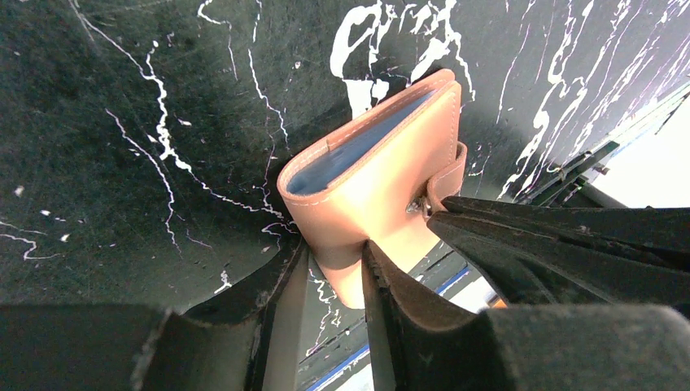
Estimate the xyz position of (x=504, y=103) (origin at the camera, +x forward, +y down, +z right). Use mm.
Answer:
(183, -50, 87)

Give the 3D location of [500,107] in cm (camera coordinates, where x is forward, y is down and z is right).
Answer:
(18.3, -4.8, 8.5)

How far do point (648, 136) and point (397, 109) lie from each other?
24.52 inches

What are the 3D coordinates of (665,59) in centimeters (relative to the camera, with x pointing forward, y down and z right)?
(32.5, -13.0, 30.5)

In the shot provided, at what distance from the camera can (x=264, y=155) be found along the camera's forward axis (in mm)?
108

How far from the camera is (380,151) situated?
110 millimetres

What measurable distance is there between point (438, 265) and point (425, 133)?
0.204 metres

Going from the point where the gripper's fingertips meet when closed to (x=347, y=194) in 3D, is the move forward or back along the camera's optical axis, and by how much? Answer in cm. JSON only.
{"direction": "back", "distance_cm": 3.9}

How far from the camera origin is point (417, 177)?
0.136 m

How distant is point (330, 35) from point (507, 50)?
0.320 ft

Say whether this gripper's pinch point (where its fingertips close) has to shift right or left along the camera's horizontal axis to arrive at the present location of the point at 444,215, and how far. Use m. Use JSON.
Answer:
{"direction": "right", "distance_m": 0.044}

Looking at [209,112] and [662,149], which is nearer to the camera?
[209,112]

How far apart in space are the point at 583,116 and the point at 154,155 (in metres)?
0.318

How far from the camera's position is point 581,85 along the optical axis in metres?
0.234

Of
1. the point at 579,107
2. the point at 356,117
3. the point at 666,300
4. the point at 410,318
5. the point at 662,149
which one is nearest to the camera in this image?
the point at 410,318

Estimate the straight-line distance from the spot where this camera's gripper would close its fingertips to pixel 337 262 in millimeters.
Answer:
12

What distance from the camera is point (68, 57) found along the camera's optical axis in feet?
0.213

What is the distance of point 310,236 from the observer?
0.409 ft

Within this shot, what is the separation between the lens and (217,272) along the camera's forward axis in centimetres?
12.9

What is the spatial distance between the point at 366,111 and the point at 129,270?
0.091m

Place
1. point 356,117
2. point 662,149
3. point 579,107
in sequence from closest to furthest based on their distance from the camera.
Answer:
point 356,117 < point 579,107 < point 662,149

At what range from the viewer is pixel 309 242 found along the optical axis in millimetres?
130

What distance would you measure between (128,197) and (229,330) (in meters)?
0.063

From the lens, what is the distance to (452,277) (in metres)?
0.359

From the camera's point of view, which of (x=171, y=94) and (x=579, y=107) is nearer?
(x=171, y=94)

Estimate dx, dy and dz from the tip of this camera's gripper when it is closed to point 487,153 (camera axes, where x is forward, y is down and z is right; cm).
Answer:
(6.1, -4.5, 9.2)

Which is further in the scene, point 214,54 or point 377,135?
point 377,135
